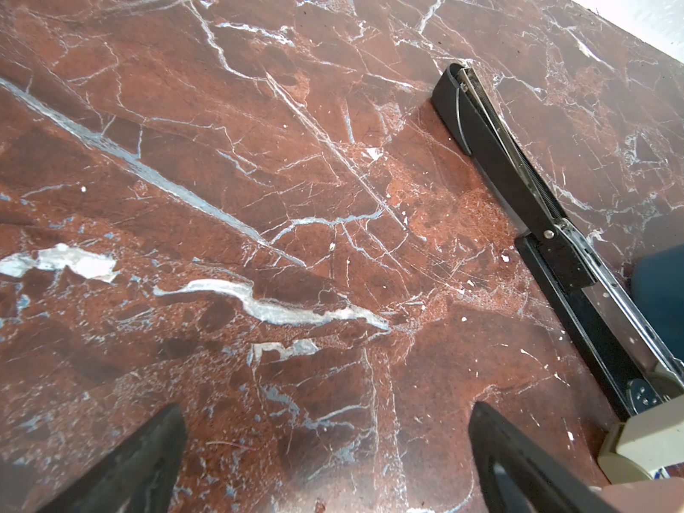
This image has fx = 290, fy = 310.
Which of the surface at 586,113 and the surface at 7,249 is at the front, depth-wise?
[a] the surface at 7,249
[b] the surface at 586,113
[a] the surface at 7,249
I'm trying to figure out if the surface at 654,284 or the surface at 594,107 is closer to the camera. Which?
[a] the surface at 654,284
[b] the surface at 594,107
[a] the surface at 654,284
Who is nearer to the camera, the surface at 506,140 or the surface at 529,51?
[a] the surface at 529,51
[b] the surface at 506,140
[b] the surface at 506,140
Camera distance of the surface at 591,144?
[a] 21.3 inches
[b] 12.9 inches
[c] 4.7 inches
[d] 7.8 inches
[b] 12.9 inches
